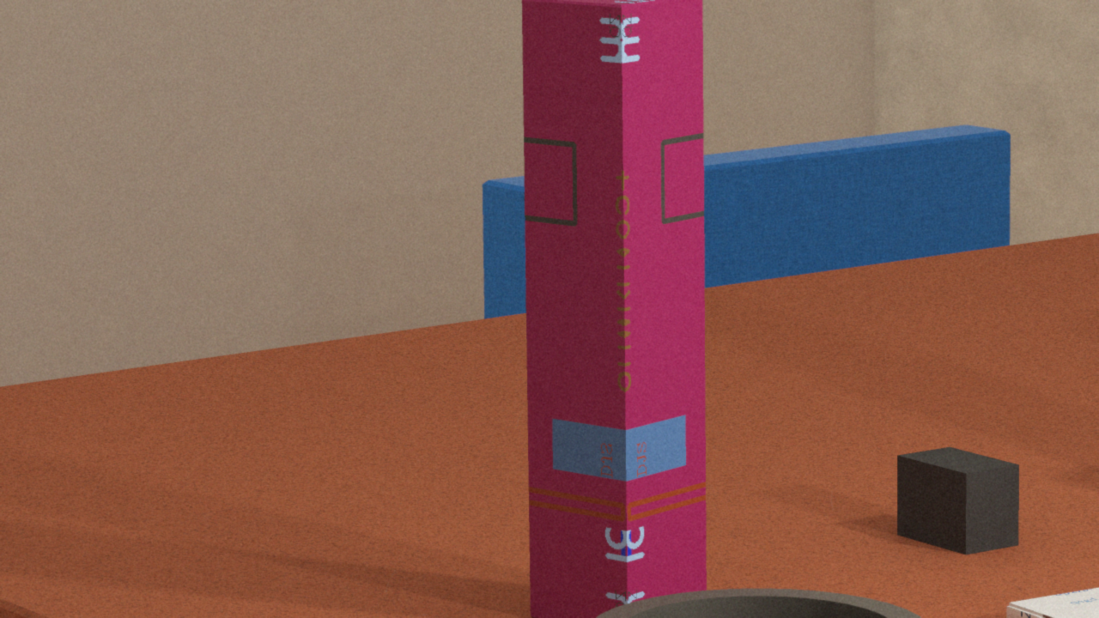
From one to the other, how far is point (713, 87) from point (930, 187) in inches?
52.47

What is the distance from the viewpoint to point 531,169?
4.246ft

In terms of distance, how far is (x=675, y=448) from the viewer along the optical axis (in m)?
1.304

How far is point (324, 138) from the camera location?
4.893 metres

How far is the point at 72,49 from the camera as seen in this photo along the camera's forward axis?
4.656 m

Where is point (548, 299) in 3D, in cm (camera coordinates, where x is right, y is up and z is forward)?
(0.0, 0.3, 129.7)

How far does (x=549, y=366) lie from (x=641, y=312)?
0.124ft

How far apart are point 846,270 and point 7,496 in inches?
23.40

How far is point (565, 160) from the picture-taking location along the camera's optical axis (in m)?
1.284

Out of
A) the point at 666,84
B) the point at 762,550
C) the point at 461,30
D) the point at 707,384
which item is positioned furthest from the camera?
the point at 461,30

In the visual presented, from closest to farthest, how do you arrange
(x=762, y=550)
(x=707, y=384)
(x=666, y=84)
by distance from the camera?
1. (x=666, y=84)
2. (x=762, y=550)
3. (x=707, y=384)

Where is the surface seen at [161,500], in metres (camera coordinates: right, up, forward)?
(-0.143, -0.071, 1.501)

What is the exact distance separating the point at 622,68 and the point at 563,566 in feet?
0.540

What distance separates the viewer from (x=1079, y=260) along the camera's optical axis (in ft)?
6.590

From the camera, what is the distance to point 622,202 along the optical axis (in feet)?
4.171

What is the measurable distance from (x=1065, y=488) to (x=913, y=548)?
111 mm

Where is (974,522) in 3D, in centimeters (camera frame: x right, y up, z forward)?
(14.6, -7.3, 140.1)

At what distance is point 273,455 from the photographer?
1578 millimetres

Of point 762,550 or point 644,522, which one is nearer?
point 644,522

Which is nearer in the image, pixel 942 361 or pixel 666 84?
pixel 666 84

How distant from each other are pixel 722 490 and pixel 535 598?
0.201m

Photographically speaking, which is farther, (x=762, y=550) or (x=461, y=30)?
(x=461, y=30)

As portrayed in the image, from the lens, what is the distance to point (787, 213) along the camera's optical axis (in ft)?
12.639
